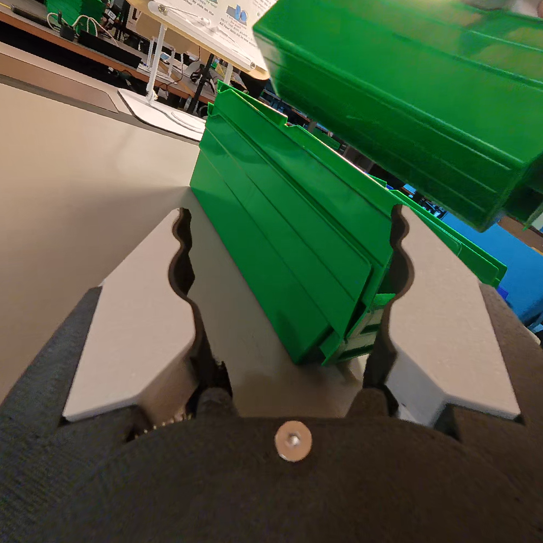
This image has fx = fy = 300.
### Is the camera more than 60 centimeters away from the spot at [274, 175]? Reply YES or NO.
NO

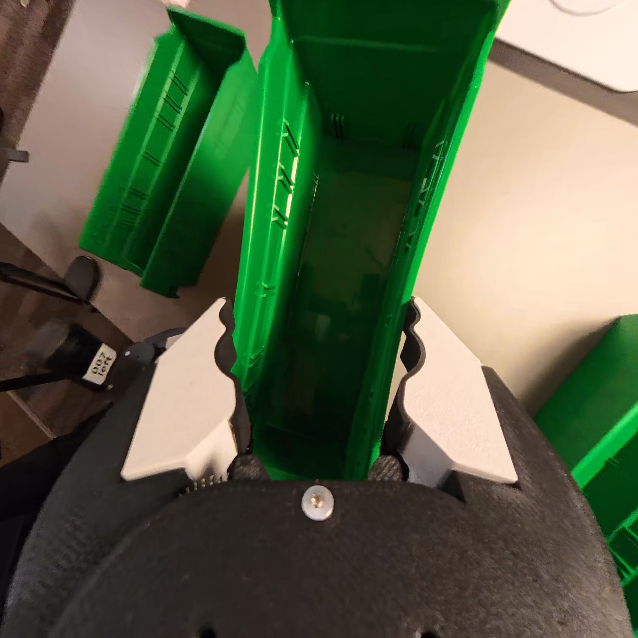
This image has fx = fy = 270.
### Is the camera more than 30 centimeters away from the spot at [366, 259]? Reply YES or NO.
NO

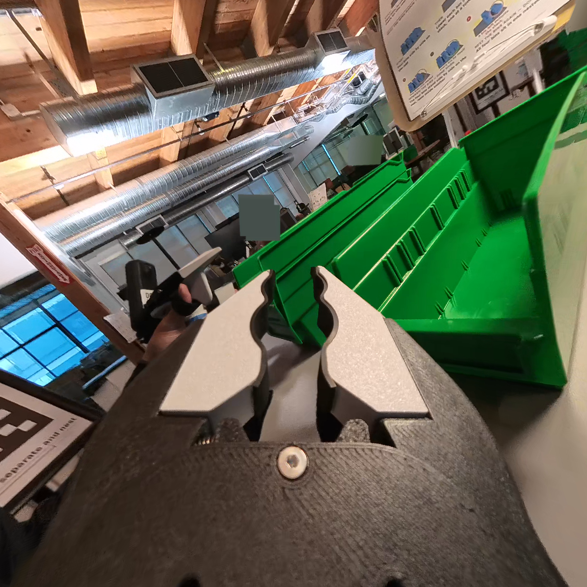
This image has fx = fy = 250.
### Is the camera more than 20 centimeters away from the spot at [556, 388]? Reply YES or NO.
NO

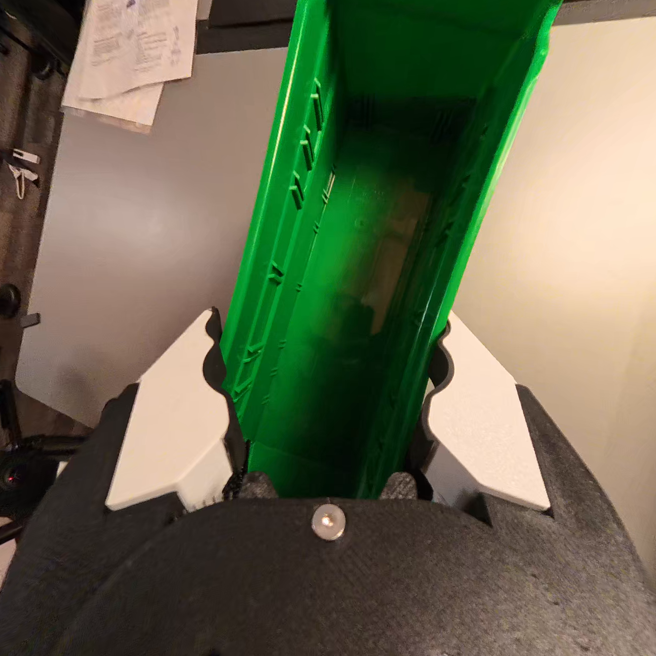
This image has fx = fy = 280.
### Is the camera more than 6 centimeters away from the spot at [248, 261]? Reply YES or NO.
YES

